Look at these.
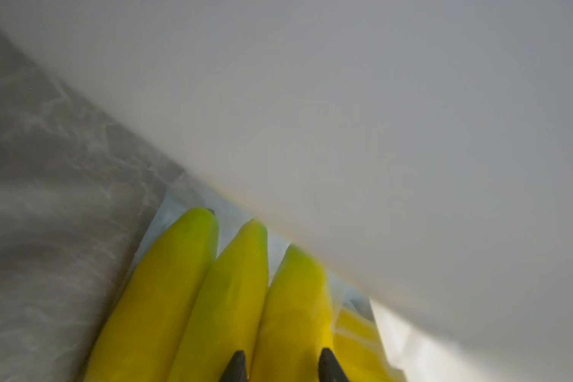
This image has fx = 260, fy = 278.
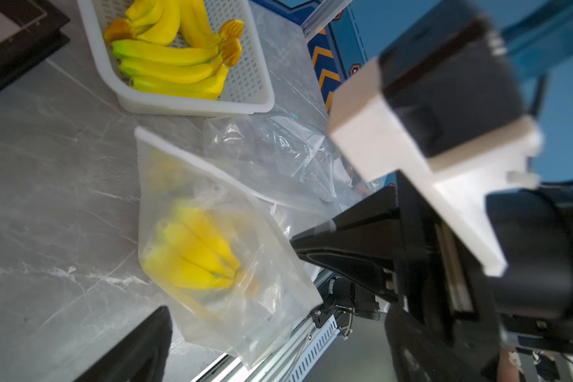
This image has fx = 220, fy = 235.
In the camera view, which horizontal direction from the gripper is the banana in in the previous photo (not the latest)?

left

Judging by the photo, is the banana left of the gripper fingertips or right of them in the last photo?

left

